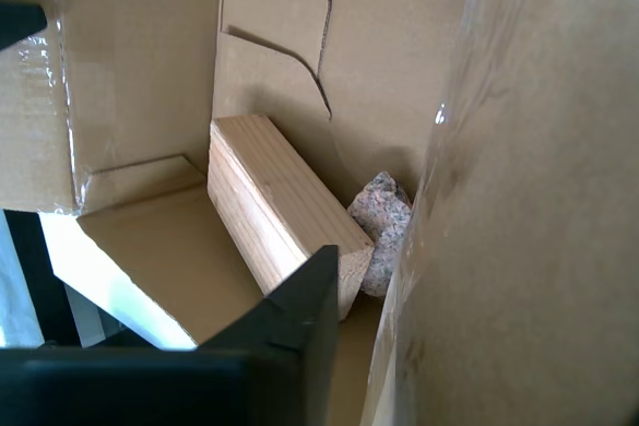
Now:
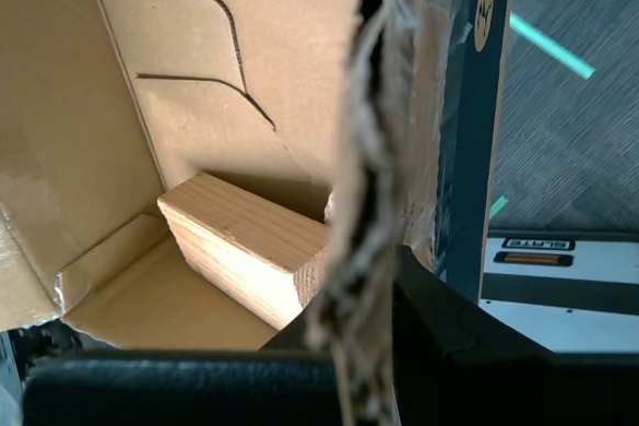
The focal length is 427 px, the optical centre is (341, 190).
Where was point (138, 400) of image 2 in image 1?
on the gripper
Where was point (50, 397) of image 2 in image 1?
on the gripper
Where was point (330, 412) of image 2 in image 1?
on the gripper
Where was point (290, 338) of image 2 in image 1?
on the gripper
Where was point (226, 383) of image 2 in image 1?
on the gripper
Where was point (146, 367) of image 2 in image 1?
on the gripper
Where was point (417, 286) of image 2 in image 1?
on the gripper
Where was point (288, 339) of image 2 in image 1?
on the gripper
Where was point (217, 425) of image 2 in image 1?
on the gripper
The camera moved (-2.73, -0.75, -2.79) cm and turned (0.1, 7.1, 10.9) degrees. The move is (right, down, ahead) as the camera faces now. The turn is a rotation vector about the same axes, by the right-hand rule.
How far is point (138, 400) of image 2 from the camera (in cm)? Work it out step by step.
Match in image 1: it moves with the camera, so can't triangulate
Depth by eye: about 3.6 cm
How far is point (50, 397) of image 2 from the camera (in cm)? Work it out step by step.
Match in image 1: it moves with the camera, so can't triangulate
Depth by eye: about 3.5 cm
